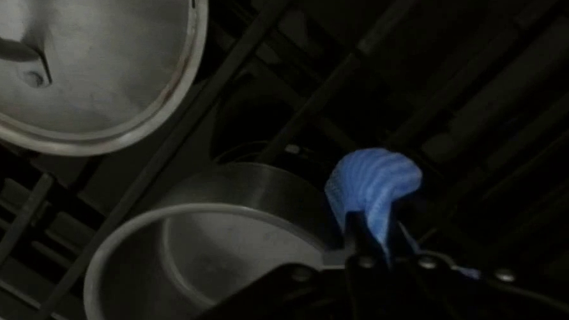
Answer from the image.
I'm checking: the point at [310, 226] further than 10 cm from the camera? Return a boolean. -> True
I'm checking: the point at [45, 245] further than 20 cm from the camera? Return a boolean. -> True
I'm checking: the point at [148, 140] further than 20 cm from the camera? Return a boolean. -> True
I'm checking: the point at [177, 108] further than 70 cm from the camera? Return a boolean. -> False
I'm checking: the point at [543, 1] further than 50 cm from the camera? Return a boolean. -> False
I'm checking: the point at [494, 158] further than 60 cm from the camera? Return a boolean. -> False
